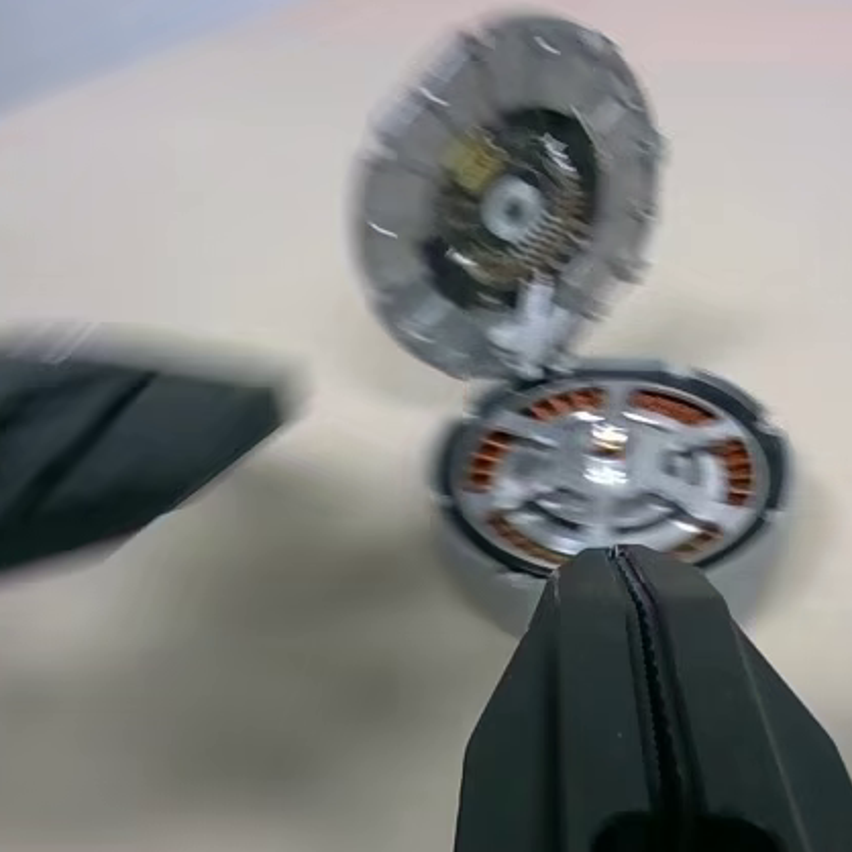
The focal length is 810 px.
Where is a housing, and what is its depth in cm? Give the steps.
Location: (610, 482)
Opposite edges: (438, 504), (788, 482)
Apparent span = √((788 - 438)² + (504 - 482)²) = 351 px
Real span ≈ 8.6 cm
Depth = focal length × real span / apparent span = 810 × 8.6 / 351 = 19.8 cm
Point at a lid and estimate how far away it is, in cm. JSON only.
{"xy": [506, 196], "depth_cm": 20.9}
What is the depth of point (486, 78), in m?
0.186
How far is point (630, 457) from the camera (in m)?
0.212
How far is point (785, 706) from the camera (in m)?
0.069
